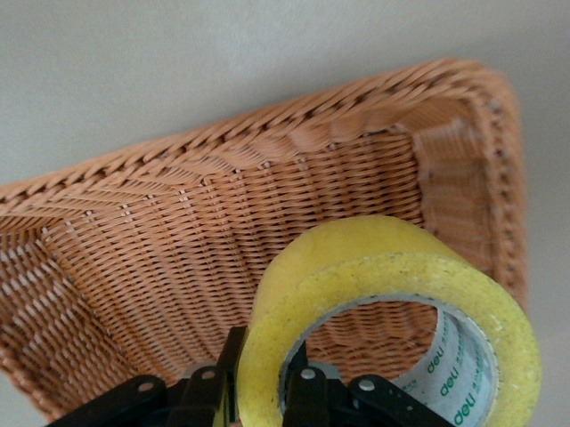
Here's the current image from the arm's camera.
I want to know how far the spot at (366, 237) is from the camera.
12.3 centimetres

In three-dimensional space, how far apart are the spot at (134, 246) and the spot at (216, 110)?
12.0 centimetres

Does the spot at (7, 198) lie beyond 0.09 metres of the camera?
yes

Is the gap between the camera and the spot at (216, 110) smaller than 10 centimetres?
no

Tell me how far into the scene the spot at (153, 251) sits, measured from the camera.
26.0 centimetres

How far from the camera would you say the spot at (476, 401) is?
12.8 centimetres

